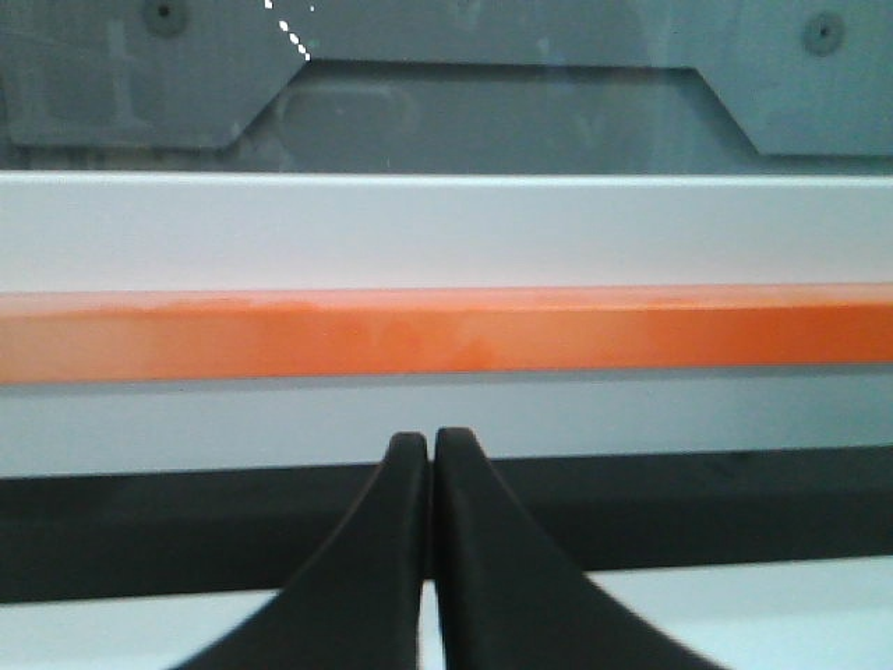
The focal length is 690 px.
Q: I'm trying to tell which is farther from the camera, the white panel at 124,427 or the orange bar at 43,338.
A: The white panel
